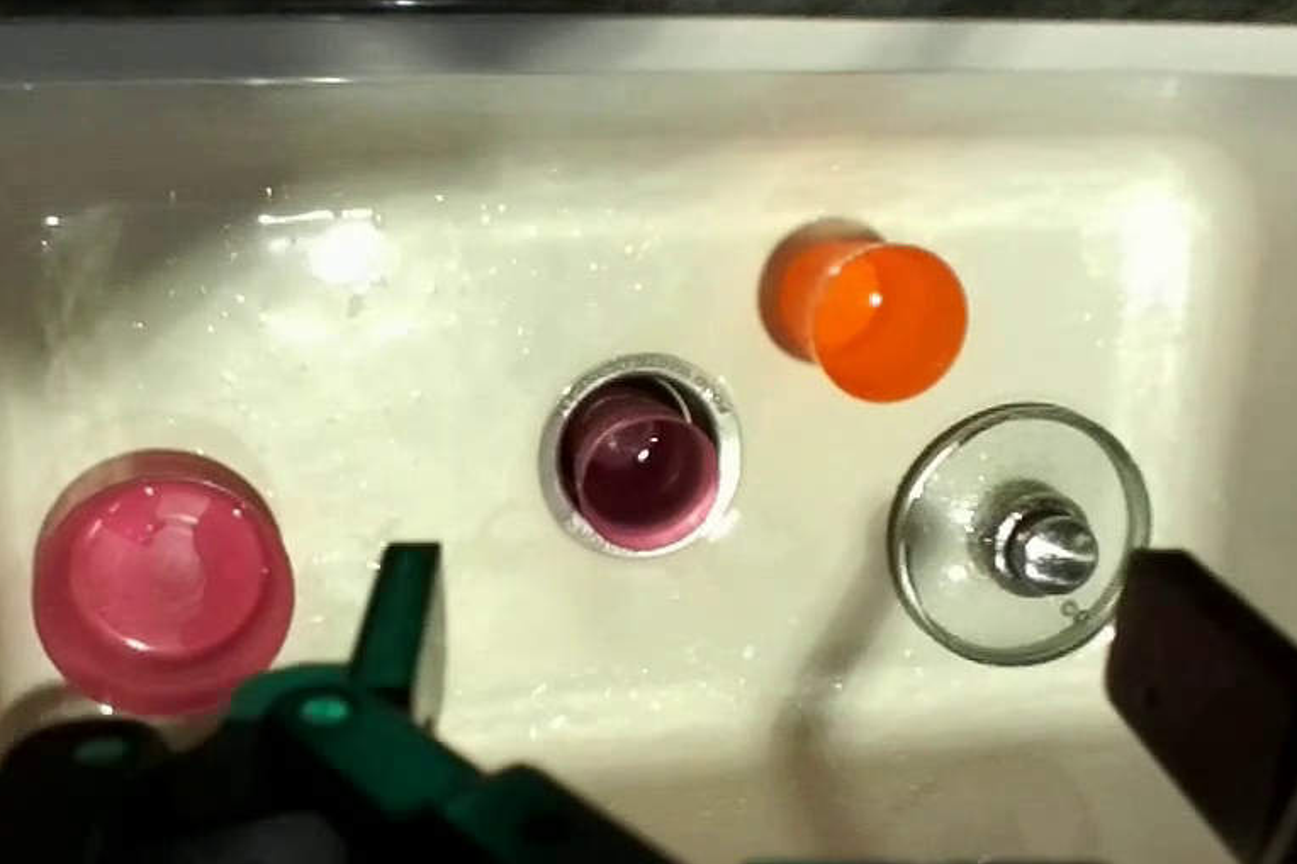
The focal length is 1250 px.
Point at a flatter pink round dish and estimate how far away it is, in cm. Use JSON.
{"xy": [163, 584], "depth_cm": 63.1}
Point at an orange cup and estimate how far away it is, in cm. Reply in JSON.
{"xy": [885, 323], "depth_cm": 62.6}
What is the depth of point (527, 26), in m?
0.45
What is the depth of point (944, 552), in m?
0.70
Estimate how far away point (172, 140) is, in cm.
57.6
